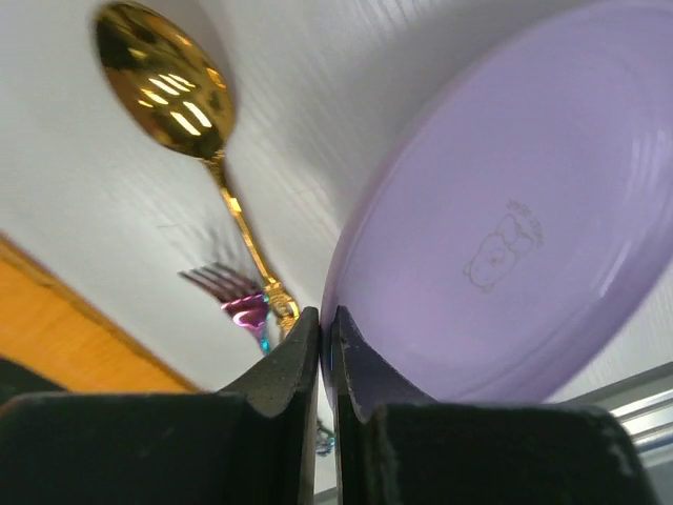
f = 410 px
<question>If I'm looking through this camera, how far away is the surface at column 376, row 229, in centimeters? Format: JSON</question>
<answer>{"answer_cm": 14.5}</answer>
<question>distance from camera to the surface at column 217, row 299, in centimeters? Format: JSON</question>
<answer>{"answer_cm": 23.3}</answer>
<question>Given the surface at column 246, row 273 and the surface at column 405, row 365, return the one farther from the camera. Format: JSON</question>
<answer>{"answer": "surface at column 246, row 273"}</answer>
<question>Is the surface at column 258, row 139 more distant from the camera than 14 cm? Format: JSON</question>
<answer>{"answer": true}</answer>
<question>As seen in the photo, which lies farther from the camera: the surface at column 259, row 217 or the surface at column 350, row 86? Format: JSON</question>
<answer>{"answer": "surface at column 259, row 217"}</answer>
